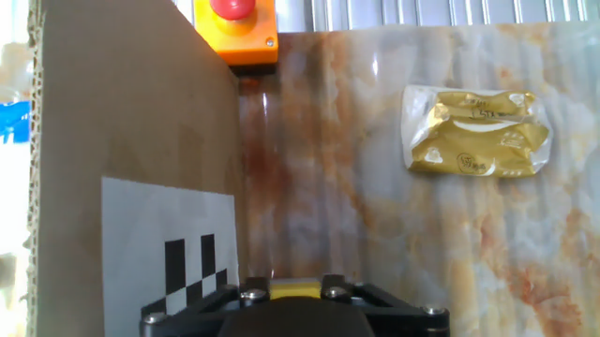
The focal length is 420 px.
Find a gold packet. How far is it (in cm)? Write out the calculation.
Pixel: (482, 134)
Opposite edges: (474, 174), (477, 93)
Span in pixels = sqrt((477 - 474)**2 + (174 - 93)**2) = 81 px
Real span ~ 8.2 cm
Distance from the camera = focal length * real span / span in pixels = 420 * 8.2 / 81 = 42.5 cm
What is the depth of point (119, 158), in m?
0.192
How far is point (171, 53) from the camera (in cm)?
26.4
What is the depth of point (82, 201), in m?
0.162
